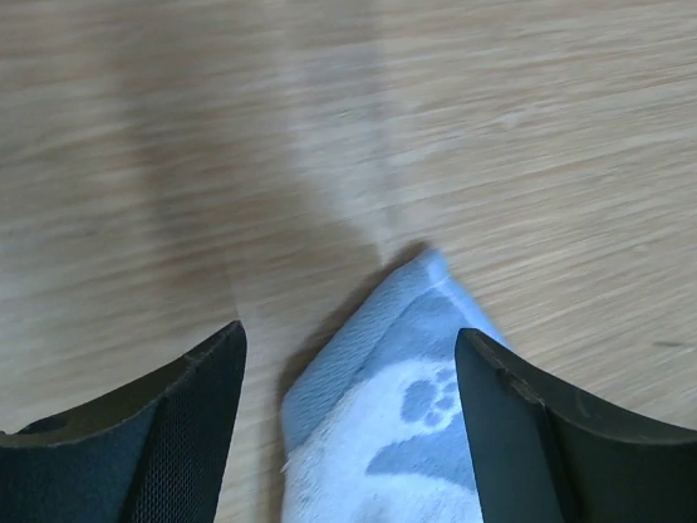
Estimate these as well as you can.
What's the distance to the spot at pixel (78, 429) from the camera position, in cm? Format: JSON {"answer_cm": 7.0}
What depth would a depth sensor at the camera report for the spot at pixel (82, 311), in cm? Format: JSON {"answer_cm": 14.2}
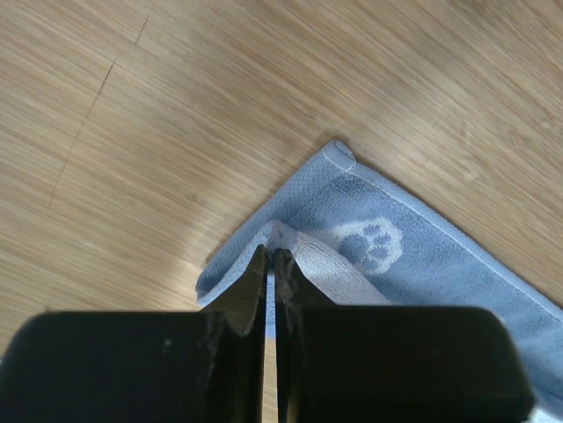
What's the distance to the spot at pixel (170, 151) from the camera position, in cm? Format: JSON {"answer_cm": 16.4}
What depth would a depth sensor at the camera report for the spot at pixel (92, 202), in cm? Format: JSON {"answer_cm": 18.9}
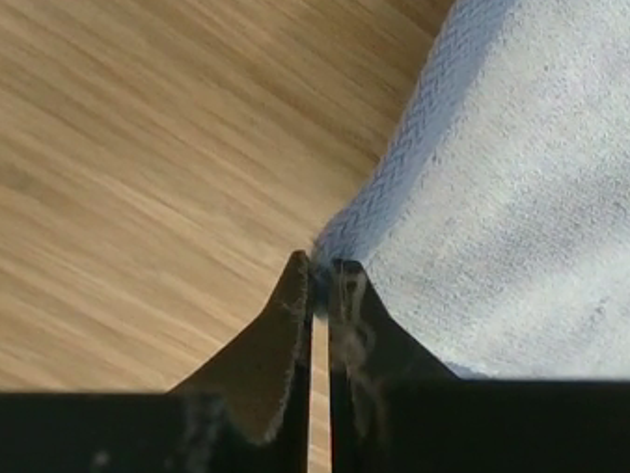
What's the distance to the spot at pixel (6, 88) from the camera position, in cm? Format: JSON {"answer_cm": 17.2}
What depth would a depth sensor at the camera report for the spot at pixel (21, 129), in cm? Format: JSON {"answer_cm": 17.7}
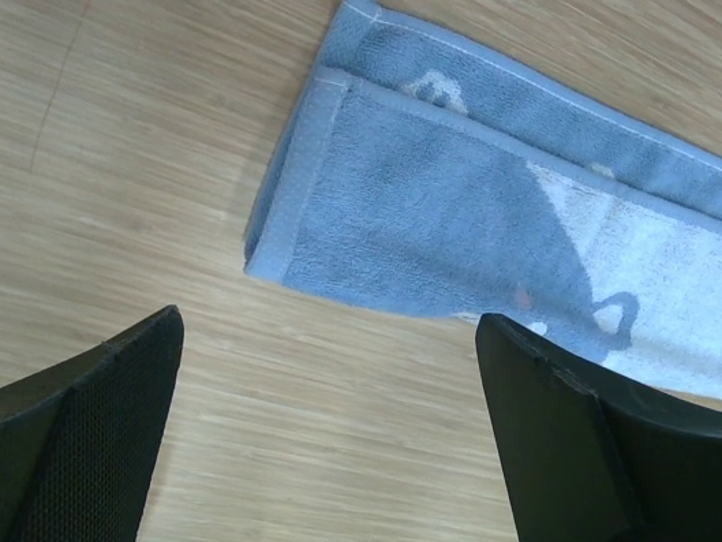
What's the distance to the spot at pixel (594, 426) from the camera position, in cm? Format: JSON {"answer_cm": 8.5}
What depth would a depth sensor at the camera report for the spot at pixel (468, 231), in cm? Format: JSON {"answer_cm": 26.9}
